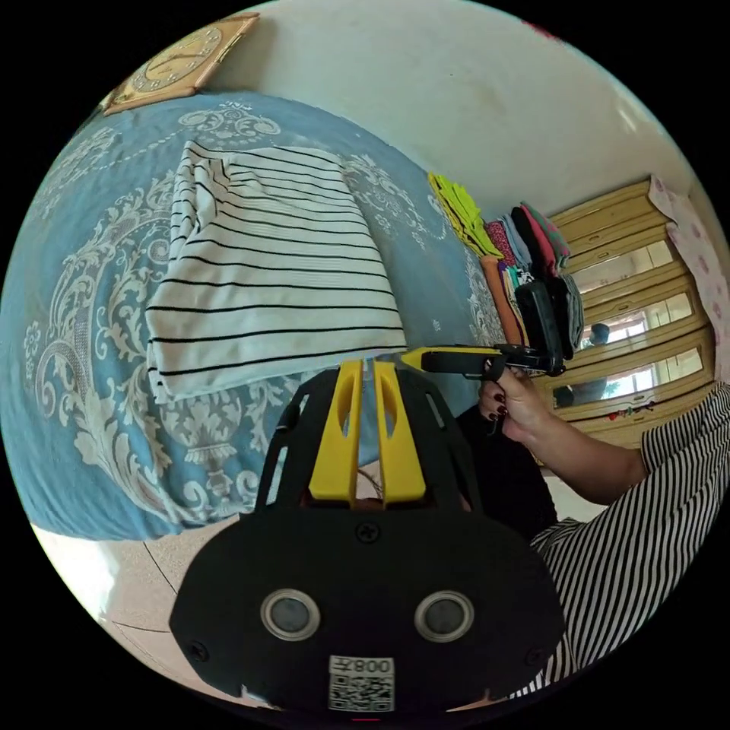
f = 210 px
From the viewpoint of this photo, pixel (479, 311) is 87.5 centimetres away.
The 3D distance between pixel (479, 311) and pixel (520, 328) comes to 36.9 centimetres.
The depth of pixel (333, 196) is 44.9 centimetres.
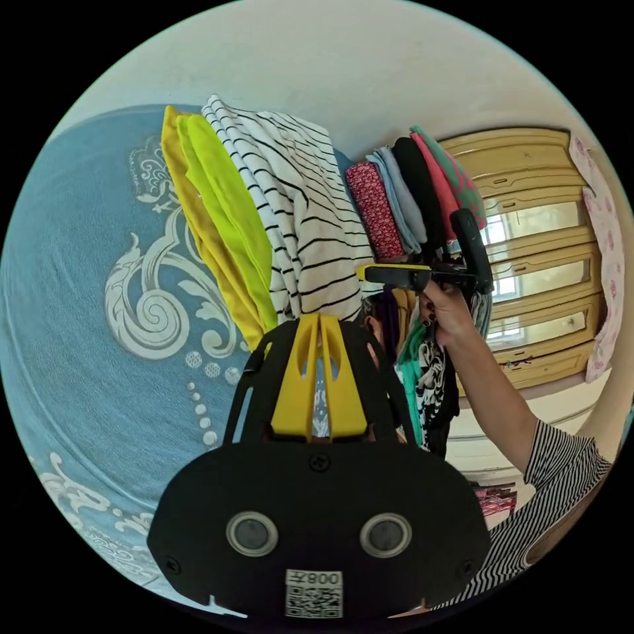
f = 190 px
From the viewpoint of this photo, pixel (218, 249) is 21.7 centimetres away.
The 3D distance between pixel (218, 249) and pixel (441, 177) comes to 86.5 centimetres.
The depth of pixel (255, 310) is 24.0 centimetres.
